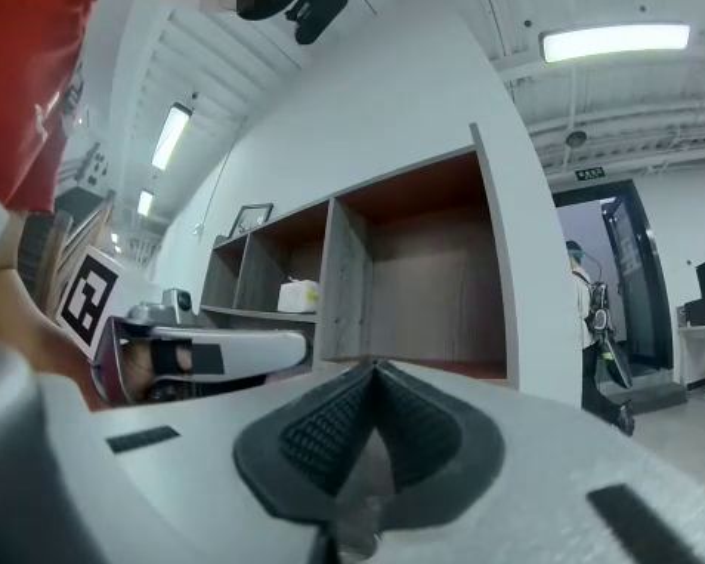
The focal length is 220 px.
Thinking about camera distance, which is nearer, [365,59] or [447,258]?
[447,258]

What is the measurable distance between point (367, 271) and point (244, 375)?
1.110 ft

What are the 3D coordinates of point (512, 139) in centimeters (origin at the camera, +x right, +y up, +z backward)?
(30.3, 26.5, -30.7)

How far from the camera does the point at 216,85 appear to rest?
1.428 meters

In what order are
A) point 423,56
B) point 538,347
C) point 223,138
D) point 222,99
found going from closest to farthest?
point 538,347
point 423,56
point 222,99
point 223,138

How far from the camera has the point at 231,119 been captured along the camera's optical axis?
6.068ft

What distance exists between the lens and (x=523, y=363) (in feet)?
0.846

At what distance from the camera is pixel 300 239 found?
58.9cm

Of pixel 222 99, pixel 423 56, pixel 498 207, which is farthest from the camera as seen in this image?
pixel 222 99

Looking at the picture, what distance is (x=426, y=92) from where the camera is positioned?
0.461 m

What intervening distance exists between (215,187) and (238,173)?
57.1 cm

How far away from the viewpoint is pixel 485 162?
0.216 metres

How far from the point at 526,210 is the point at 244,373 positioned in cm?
41.4

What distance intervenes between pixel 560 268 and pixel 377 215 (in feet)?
1.094

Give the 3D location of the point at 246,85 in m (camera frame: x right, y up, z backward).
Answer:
(-1.029, 1.741, -1.481)

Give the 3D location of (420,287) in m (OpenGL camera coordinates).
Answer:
(0.120, -0.012, -0.384)

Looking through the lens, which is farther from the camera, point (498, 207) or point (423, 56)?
point (423, 56)

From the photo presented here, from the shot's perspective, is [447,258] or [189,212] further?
[189,212]

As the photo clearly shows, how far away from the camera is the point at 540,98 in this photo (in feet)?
3.602

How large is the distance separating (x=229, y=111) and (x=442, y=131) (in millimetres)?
2427

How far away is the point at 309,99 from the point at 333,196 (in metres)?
0.983

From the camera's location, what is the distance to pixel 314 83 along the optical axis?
98.1cm

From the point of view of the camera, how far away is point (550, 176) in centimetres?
189.7
